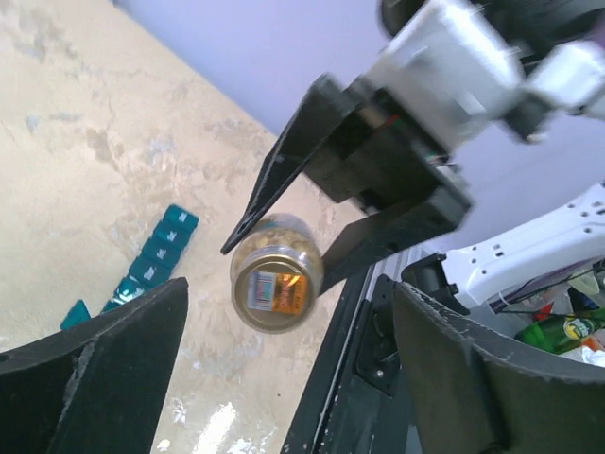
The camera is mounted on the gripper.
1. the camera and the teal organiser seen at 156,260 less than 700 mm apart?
Yes.
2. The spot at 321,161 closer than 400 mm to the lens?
Yes.
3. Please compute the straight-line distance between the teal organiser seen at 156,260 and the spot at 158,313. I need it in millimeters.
303
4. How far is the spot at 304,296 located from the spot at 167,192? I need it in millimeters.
381
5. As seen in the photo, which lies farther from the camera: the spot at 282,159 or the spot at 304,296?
spot at 282,159
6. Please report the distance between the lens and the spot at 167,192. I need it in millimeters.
491
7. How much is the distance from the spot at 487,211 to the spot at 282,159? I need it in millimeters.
639
